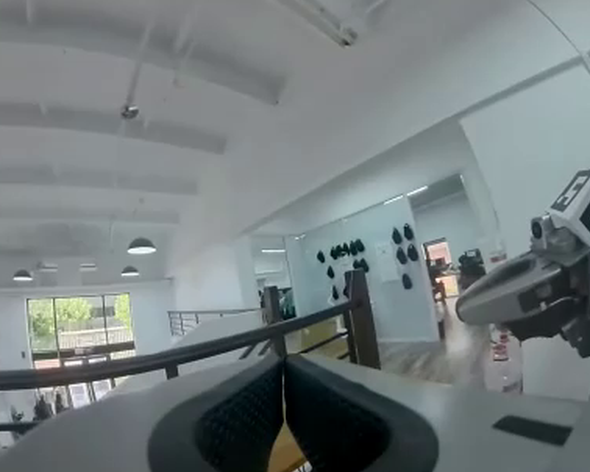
The z-distance from the camera to pixel <337, 288> is 4.59m.
Ranking pixel <384, 252> and pixel <113, 44> by depth, the farther comes out as pixel <384, 252>.
Pixel <167, 57> appears at a camera distance of 1.87m.
Depth comparison of pixel <380, 307> and pixel <161, 364>: the farther is pixel <380, 307>.
The distance between the lens and pixel <192, 130> is 3.33m.
distance from pixel <161, 364> to pixel <113, 44> is roughly 2.72m
